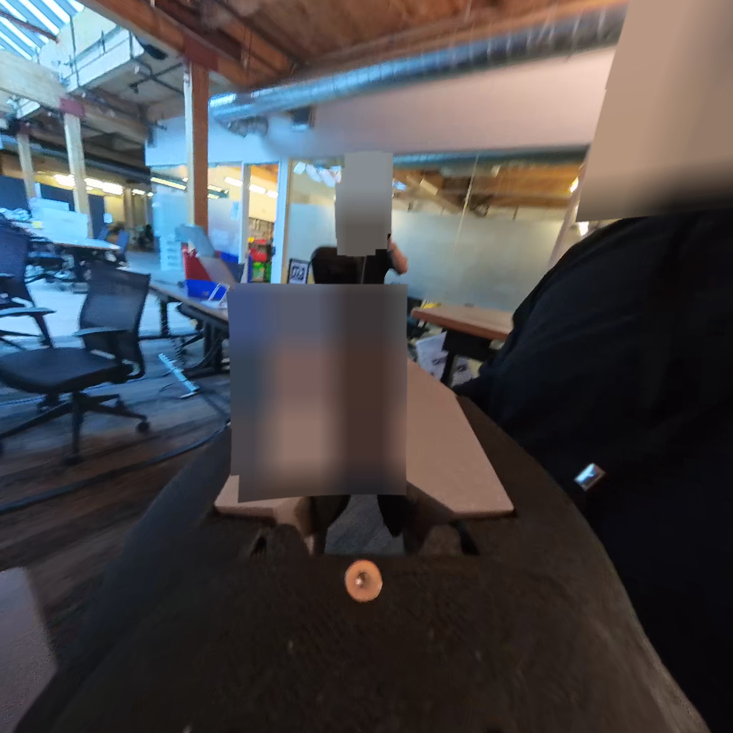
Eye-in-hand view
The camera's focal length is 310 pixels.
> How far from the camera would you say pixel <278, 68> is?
about 3.81 m
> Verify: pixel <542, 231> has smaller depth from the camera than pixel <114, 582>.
no
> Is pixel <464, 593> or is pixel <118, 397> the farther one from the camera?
pixel <118, 397>
